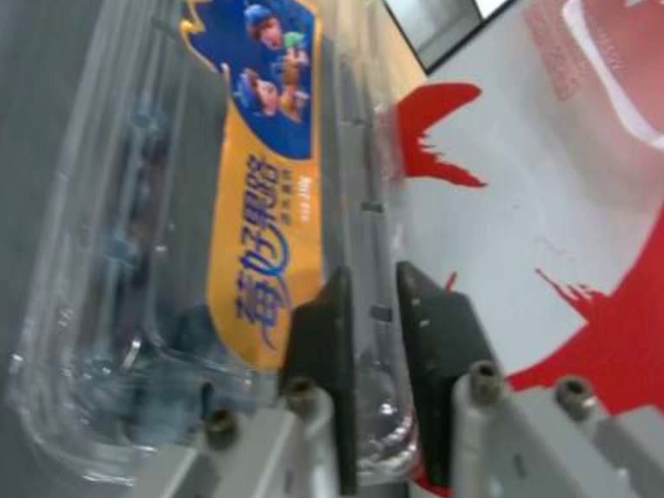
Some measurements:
Q1. 180 mm: is pixel x=20, y=426 farther than that from the camera?
A1. No

Q2. camera to pixel x=186, y=152 distance pls
No need to be exact.
A2. 171 mm

Q3. Which would the camera see as farther away: the bag located at x=614, y=208 or pixel x=78, y=75?
A3. The bag located at x=614, y=208

Q4. What's the range from the camera to pixel x=53, y=255? No need to be exact.
A4. 120 mm

Q5. how far pixel x=451, y=175 from the bag located at x=614, y=208
No need to be exact.
A5. 101 mm

Q6. What depth does the camera see pixel x=427, y=224 at? No need to be exact.
A6. 283 mm

Q7. Measure how far pixel x=427, y=224 and pixel x=20, y=426 are from each other. No need to be exact.
A7. 234 mm

